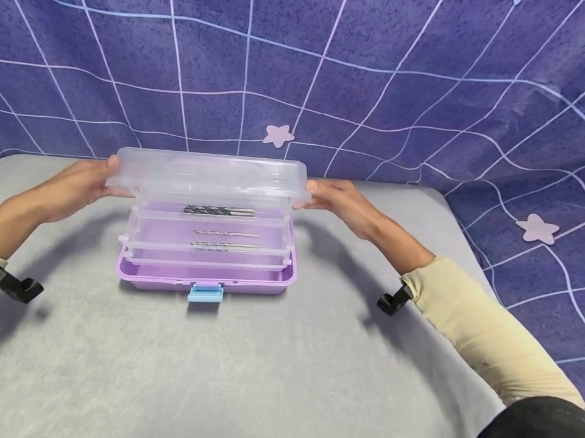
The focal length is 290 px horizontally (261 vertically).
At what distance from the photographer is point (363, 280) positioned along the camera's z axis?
0.54 m

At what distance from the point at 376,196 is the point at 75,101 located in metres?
0.64

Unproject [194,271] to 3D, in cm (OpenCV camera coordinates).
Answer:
(-16.1, 9.6, 46.6)

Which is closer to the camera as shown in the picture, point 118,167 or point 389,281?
point 118,167

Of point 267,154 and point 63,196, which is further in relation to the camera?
point 267,154

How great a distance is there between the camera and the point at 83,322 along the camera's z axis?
399mm

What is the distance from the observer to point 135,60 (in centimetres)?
39.4

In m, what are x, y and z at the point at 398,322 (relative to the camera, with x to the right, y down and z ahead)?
(0.175, 0.192, 0.506)

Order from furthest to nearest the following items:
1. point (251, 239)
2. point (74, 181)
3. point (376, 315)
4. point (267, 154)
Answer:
point (267, 154) > point (376, 315) > point (251, 239) > point (74, 181)

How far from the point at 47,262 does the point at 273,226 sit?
0.38 m

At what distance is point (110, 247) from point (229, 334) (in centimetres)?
27.0

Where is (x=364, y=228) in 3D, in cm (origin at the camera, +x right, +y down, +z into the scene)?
(10.4, 1.5, 43.5)

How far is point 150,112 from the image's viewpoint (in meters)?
0.48

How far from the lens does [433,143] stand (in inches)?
23.29

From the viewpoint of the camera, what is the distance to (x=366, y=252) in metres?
0.59

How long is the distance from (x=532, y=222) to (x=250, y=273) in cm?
50.3

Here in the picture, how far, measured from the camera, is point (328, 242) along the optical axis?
1.918 feet

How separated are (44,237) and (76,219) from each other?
0.196 feet

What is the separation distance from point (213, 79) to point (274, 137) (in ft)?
0.57

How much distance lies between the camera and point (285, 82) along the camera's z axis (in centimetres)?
44.8

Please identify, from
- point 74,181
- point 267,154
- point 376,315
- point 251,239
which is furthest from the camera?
point 267,154

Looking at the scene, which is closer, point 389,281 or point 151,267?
point 151,267

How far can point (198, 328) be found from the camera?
0.43 m
